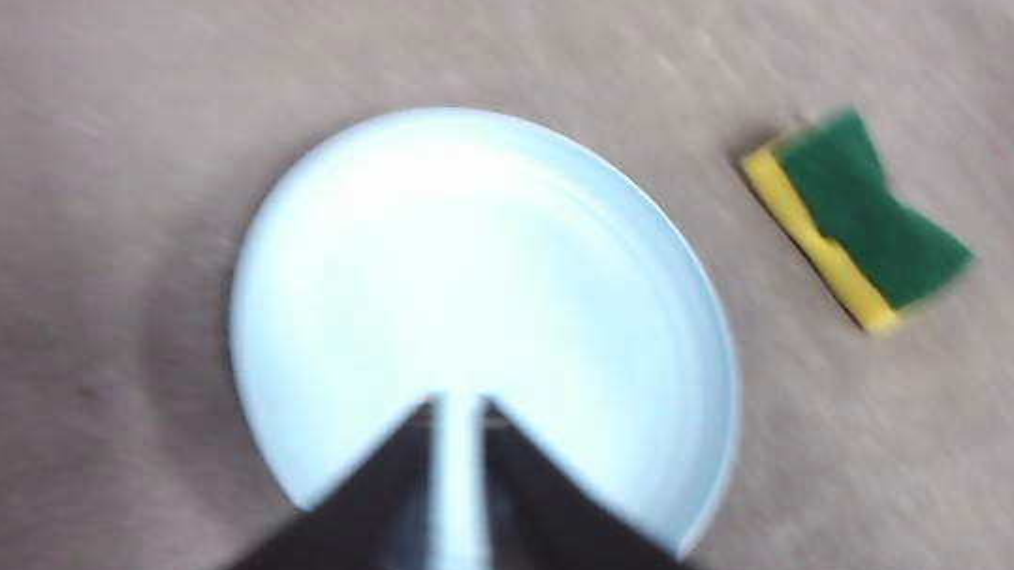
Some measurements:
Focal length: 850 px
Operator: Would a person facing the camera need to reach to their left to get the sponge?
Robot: Yes
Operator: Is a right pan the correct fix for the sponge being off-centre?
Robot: Yes
